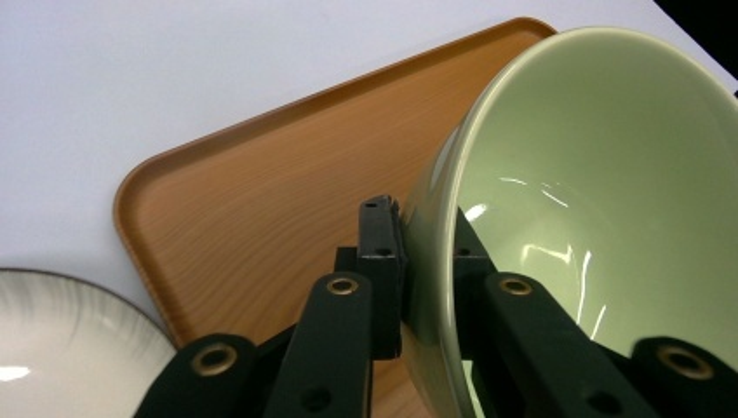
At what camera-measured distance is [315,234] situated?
22.4 centimetres

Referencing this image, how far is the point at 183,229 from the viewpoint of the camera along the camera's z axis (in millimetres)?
206

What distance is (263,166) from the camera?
232 millimetres

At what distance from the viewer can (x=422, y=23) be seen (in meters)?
0.321

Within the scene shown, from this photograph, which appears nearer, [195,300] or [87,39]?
[195,300]

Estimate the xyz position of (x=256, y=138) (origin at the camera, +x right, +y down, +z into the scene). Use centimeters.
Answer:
(-7.1, -4.5, 23.8)

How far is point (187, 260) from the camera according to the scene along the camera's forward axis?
20.0 cm

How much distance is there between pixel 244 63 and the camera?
0.851 ft

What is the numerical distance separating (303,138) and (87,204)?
12.5 cm

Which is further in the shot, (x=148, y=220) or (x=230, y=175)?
(x=230, y=175)

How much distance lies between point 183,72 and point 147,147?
0.194ft

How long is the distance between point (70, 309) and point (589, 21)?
1.574ft

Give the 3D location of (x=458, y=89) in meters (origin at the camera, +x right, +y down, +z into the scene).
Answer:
(0.071, -0.095, 0.299)

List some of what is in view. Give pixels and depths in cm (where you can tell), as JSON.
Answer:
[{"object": "white plate", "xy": [70, 347], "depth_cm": 16.8}, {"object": "wooden tray", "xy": [260, 216], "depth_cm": 22.0}, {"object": "green bowl", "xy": [592, 201]}]

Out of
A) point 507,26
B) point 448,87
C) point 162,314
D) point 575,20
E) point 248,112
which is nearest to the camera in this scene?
point 162,314

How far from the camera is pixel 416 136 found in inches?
10.64

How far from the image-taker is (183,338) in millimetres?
185

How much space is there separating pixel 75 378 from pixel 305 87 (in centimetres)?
20.6
